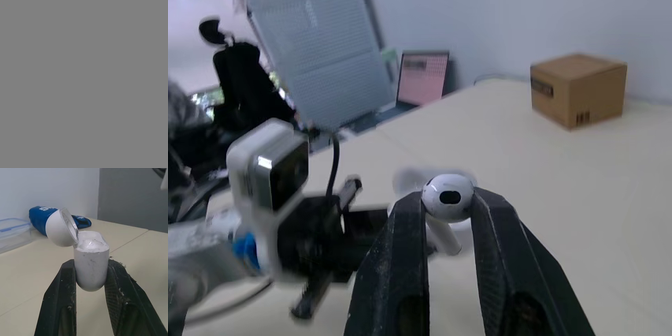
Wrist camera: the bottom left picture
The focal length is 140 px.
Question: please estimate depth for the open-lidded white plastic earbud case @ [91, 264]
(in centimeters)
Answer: I'd say 7.3 centimeters.

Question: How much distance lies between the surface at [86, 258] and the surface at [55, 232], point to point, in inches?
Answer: Close to 0.9 inches.

